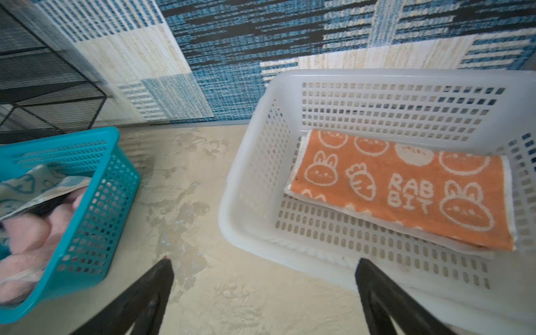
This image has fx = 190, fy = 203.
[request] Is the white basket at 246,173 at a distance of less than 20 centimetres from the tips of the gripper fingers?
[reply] yep
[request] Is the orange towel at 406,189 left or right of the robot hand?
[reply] right
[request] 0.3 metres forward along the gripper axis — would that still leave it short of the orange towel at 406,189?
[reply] nope
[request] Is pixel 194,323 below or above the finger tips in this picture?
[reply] below
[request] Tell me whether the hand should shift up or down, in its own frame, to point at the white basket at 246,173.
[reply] down
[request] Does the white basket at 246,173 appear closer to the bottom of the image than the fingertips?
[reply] nope
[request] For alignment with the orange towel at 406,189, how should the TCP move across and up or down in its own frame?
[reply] right by 20.1 centimetres and down by 6.0 centimetres
